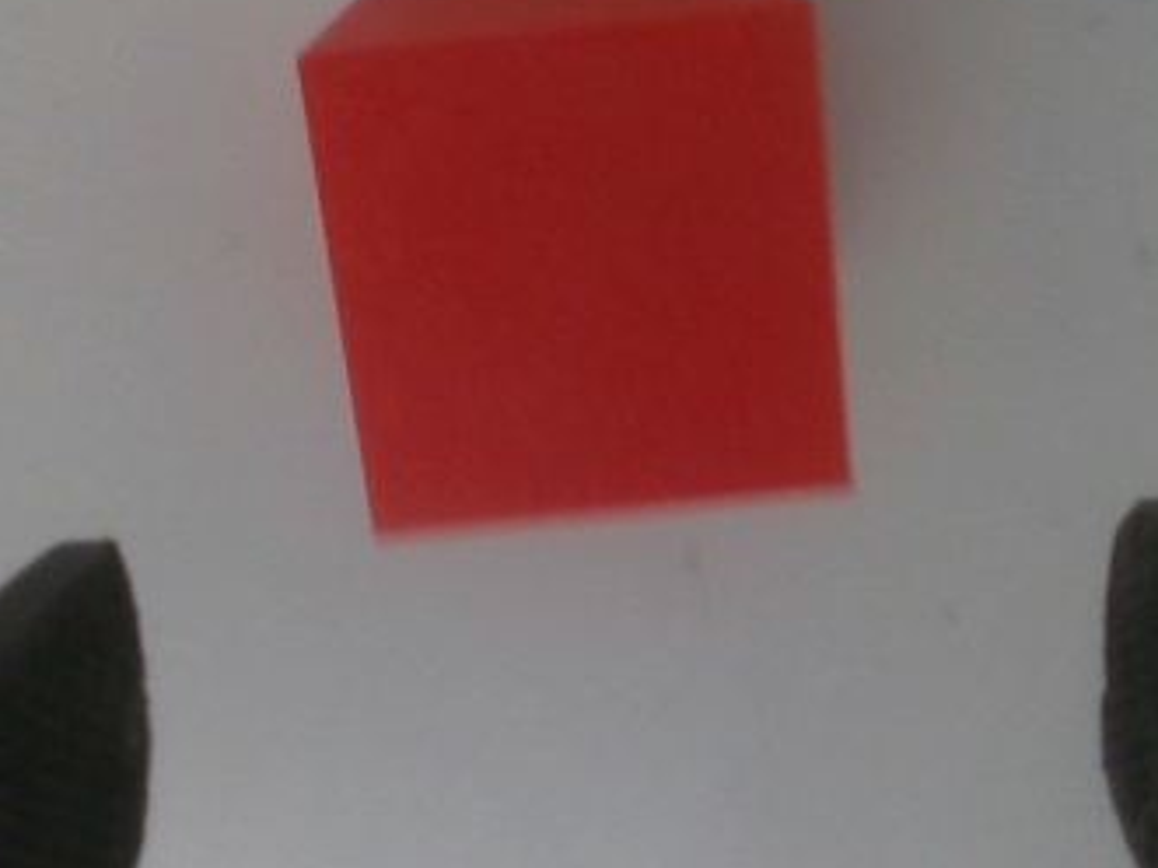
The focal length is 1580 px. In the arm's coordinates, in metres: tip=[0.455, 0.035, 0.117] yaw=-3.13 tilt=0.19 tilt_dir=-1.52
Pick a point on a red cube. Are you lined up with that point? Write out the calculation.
Red cube: at (582, 243)
Where the gripper would land: (641, 489)
Error right in the image ~ -0.004 m
Error up in the image ~ 0.024 m
Image right, in the arm's axes = (cos(yaw), sin(yaw)) = (cos(-3.13), sin(-3.13)) = (-1.000, -0.012)
Image up, in the arm's axes = (-sin(yaw), cos(yaw)) = (0.012, -1.000)
Move = error right * image right + error up * image up = -0.004 * (-1.000, -0.012) + 0.024 * (0.012, -1.000) = (0.004, -0.024) m
New position = tip + move = (0.455, 0.035) + (0.004, -0.024) = (0.459, 0.011) m
Length of the move = sqrt(0.004**2 + (-0.024)**2) = 0.024 m
Lined up (within 0.02 m)? 0.024 >= 0.02, so no
